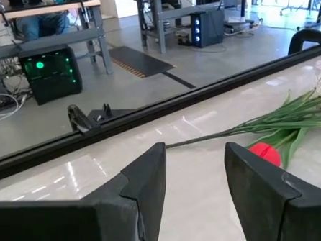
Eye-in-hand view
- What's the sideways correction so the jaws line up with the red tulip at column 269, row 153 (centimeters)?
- 9.0 cm right
